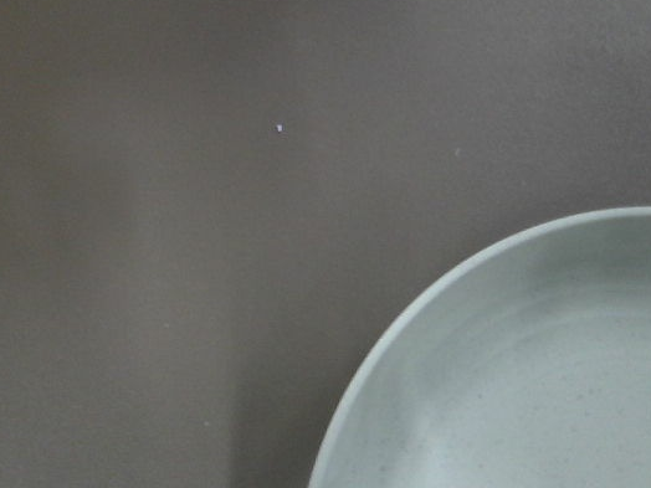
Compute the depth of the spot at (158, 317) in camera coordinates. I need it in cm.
approx. 17.9 centimeters
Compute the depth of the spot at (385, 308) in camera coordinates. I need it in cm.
approx. 18.2 centimeters
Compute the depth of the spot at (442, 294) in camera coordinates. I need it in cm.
approx. 16.4 centimeters
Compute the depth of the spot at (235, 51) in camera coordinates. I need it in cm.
approx. 20.2 centimeters
